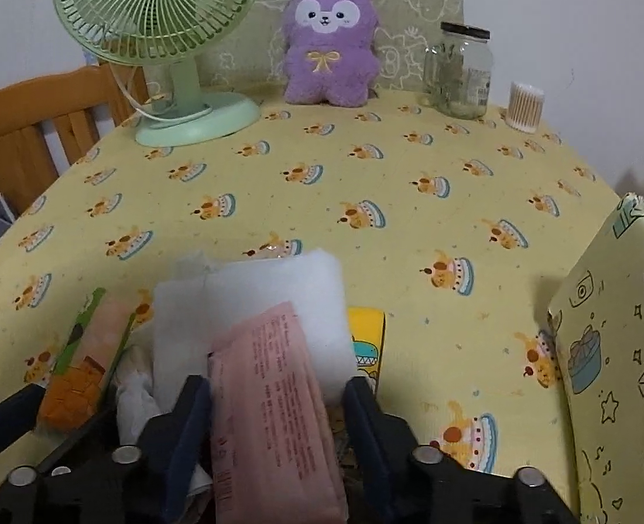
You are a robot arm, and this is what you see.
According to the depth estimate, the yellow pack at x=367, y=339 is 6.1 inches from the camera.
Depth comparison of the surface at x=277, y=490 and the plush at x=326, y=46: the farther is the plush at x=326, y=46.
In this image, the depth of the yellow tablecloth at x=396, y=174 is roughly 12.7 inches.
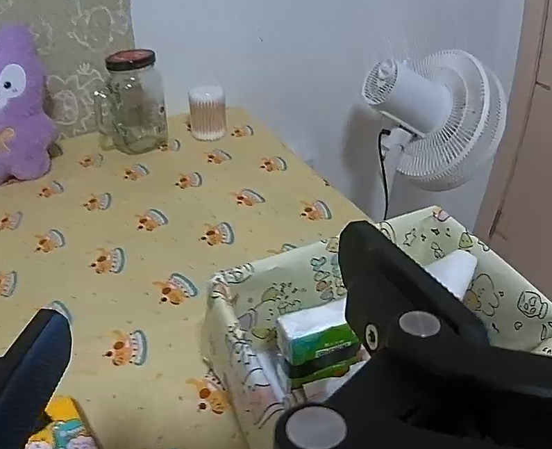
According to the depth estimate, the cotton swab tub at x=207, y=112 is 23.8 inches from the camera.
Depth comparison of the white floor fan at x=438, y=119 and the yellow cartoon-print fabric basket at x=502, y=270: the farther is the white floor fan.
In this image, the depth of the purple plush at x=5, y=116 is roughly 18.4 inches.
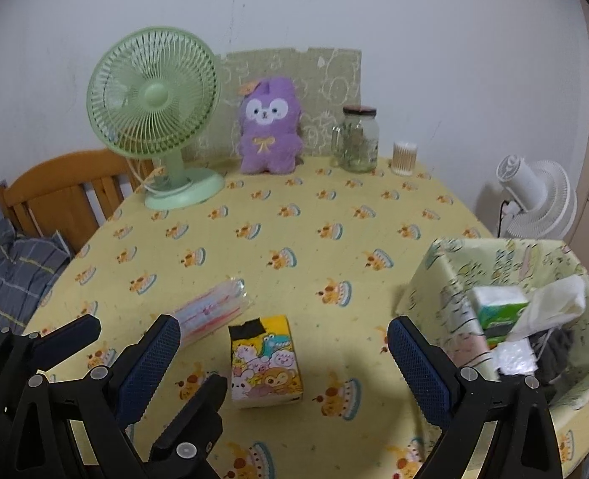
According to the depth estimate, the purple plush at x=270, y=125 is 19.2 inches from the camera.
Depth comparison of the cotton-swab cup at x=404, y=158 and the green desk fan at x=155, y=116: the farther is the cotton-swab cup.
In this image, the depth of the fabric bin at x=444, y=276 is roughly 5.7 inches.
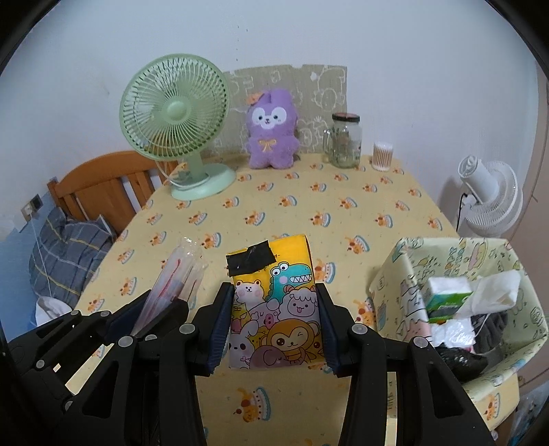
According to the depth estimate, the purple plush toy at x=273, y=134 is 18.9 inches from the camera.
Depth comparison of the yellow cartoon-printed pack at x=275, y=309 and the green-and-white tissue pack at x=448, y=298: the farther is the green-and-white tissue pack.
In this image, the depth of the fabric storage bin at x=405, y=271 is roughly 5.7 inches.
